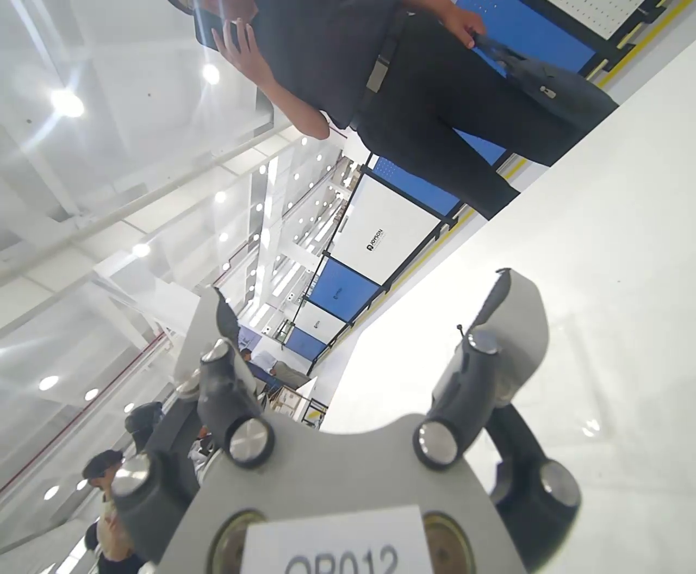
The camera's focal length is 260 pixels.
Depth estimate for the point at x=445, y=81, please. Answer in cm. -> 73.1 cm
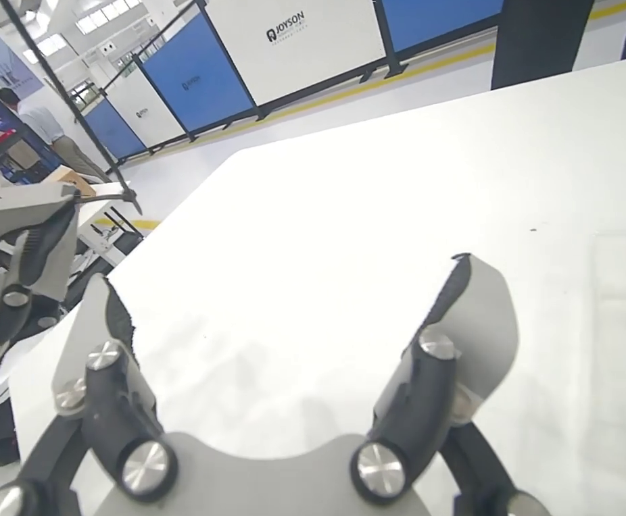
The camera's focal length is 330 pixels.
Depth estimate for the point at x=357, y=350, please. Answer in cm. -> 21.8 cm
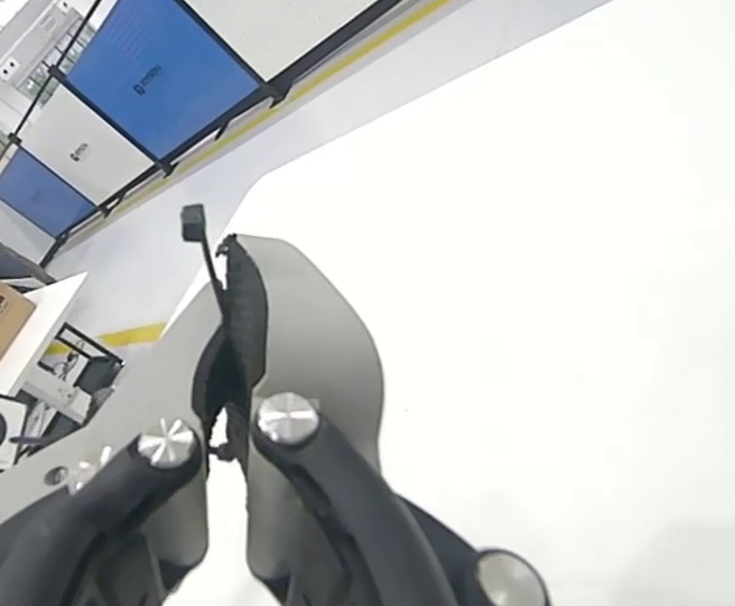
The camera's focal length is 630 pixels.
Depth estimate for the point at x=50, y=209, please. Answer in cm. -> 458.5 cm
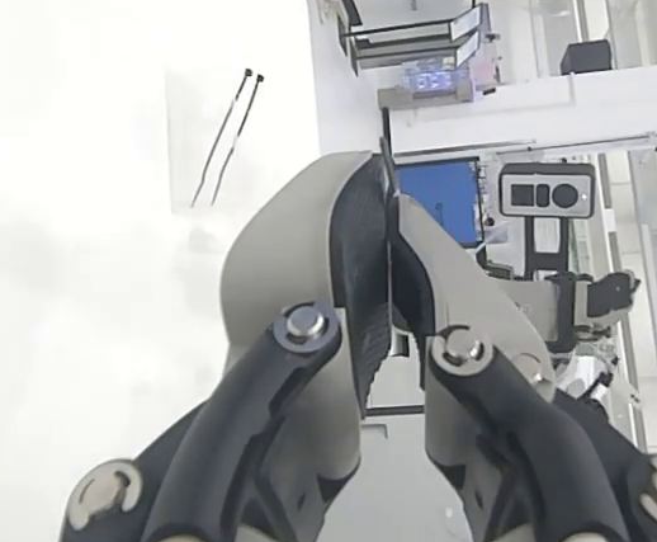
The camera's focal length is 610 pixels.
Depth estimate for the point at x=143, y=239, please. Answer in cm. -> 34.9 cm
